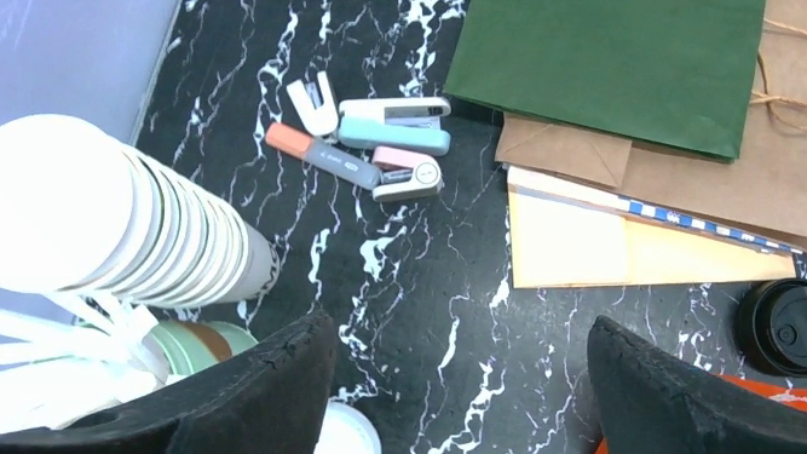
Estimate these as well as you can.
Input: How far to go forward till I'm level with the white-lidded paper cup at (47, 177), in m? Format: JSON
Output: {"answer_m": 0.112}
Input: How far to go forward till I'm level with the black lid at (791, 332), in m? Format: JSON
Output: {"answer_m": 0.161}
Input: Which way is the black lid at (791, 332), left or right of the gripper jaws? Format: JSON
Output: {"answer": "right"}
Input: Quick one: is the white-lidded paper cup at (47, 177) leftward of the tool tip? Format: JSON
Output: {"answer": true}
